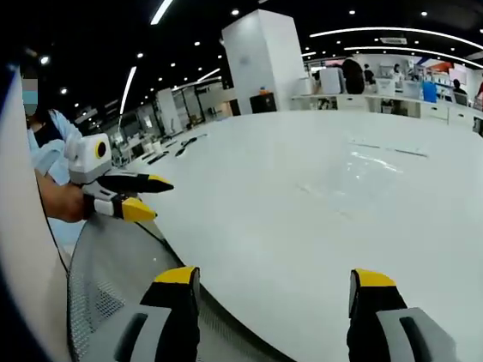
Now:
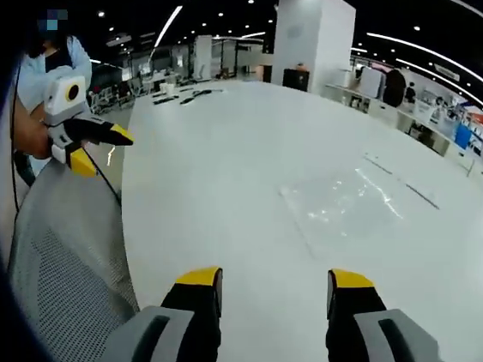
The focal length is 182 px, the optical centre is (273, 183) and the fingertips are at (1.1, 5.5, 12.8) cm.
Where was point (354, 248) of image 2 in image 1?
[378, 204]
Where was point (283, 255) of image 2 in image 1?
[329, 226]
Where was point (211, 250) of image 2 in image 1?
[270, 248]
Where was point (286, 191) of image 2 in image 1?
[307, 185]
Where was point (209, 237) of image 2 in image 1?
[265, 239]
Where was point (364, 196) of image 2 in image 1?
[368, 169]
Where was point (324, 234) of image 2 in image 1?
[351, 203]
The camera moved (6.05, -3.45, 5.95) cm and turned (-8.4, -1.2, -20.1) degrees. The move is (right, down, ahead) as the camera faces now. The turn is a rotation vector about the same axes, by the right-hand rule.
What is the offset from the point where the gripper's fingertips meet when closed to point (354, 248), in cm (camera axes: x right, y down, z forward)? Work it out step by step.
In image 1: (378, 204)
Lens distortion: significant, but it mostly cancels in the depth
With the camera's turn undone = (378, 204) rotated by (8.4, 1.2, 20.1) degrees = (372, 213)
Disparity in y = 213 − 248 = -35 px
Pixels from centre = 213 − 183 = 30 px
Depth = (focal length × move down − pixels from centre × move ahead) ÷ disparity = (182 × (-3.45) − 30 × 5.95) ÷ (-35) = (-627.9 − 178.5) ÷ (-35) = -806.4 ÷ (-35) = 23.0 cm
Right of the camera ≈ 11.6 cm
Down from the camera ≈ 9.3 cm
Offset = (right, down, depth) − fingertips = (11.6, 9.3, 23.0) − (1.1, 5.5, 12.8) = (10.5, 3.8, 10.2) cm
Would closing now pinch that exact spot? no
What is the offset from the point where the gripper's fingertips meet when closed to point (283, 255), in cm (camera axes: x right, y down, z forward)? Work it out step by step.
In image 1: (329, 226)
Lens distortion: small
With the camera's turn undone = (329, 226) rotated by (8.4, 1.2, 20.1) degrees = (318, 216)
Disparity in y = 216 − 255 = -39 px
Pixels from centre = 216 − 183 = 33 px
Depth = (focal length × move down − pixels from centre × move ahead) ÷ disparity = (182 × (-3.45) − 33 × 5.95) ÷ (-39) = (-627.9 − 196.35) ÷ (-39) = -824.25 ÷ (-39) = 21.1 cm
Right of the camera ≈ 1.2 cm
Down from the camera ≈ 8.9 cm
Offset = (right, down, depth) − fingertips = (1.2, 8.9, 21.1) − (1.1, 5.5, 12.8) = (0.1, 3.4, 8.3) cm
Would closing now pinch that exact spot? no
